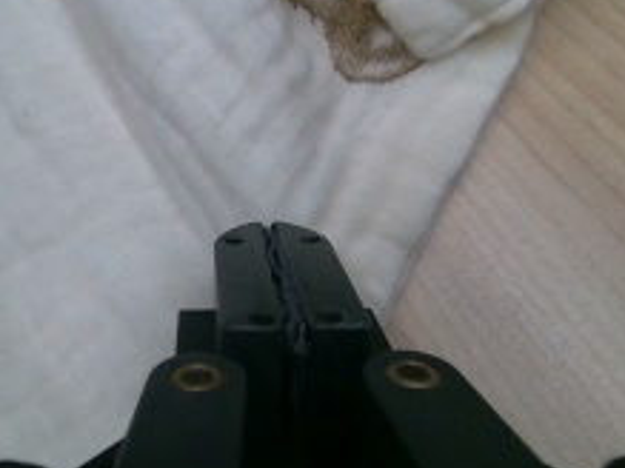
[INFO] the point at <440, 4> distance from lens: 13.5 cm
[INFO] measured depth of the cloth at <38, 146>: 11.9 cm
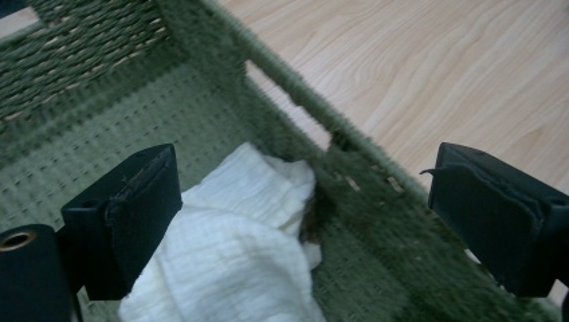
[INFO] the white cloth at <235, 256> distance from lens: 18.2 cm
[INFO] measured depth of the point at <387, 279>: 22.2 cm
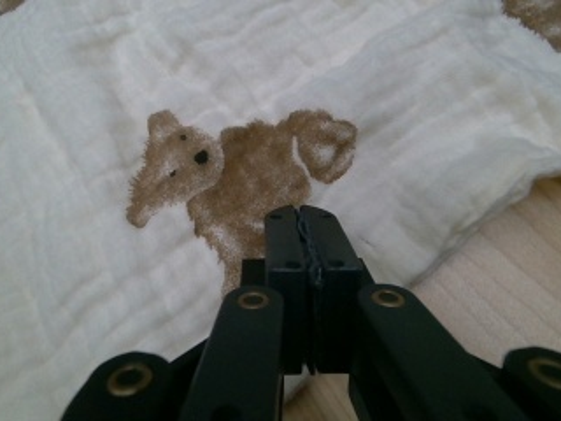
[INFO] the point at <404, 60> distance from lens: 13.5 cm
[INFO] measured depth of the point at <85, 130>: 12.9 cm
